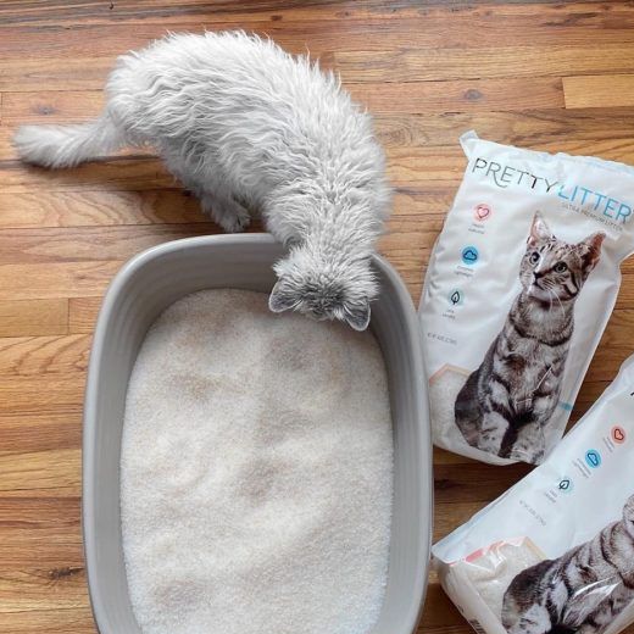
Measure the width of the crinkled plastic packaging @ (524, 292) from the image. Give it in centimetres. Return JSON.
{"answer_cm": 20}

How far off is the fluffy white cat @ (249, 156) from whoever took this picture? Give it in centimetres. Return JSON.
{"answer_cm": 132}

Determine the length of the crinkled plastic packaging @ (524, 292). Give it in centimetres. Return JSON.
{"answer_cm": 34}

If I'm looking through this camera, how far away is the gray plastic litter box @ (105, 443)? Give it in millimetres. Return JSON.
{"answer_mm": 1348}

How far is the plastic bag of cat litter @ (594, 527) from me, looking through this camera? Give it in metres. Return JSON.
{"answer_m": 1.35}

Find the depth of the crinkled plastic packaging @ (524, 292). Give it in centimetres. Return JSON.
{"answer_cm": 139}

